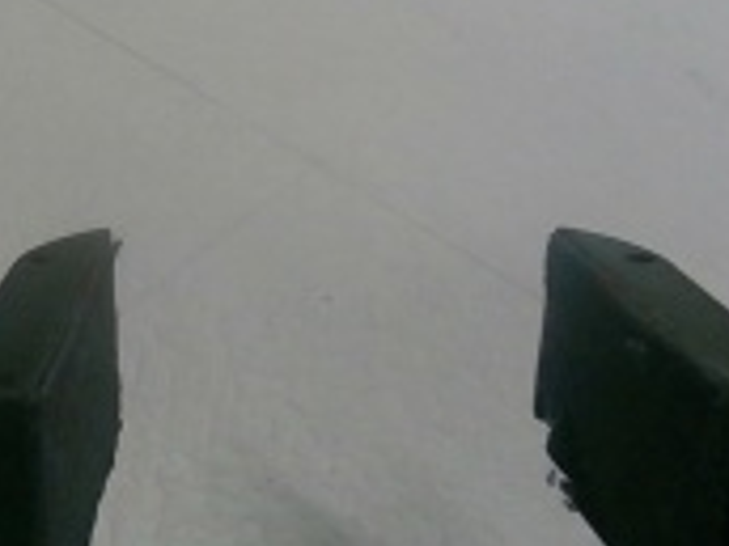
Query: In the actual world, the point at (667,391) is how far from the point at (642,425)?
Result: 0.2 inches
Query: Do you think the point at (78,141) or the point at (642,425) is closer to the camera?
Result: the point at (642,425)
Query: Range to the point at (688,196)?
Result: 7.8 inches
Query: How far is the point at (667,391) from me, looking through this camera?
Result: 3.1 inches
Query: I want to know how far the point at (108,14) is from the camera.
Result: 8.8 inches
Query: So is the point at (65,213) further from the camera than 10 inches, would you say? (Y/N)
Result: N
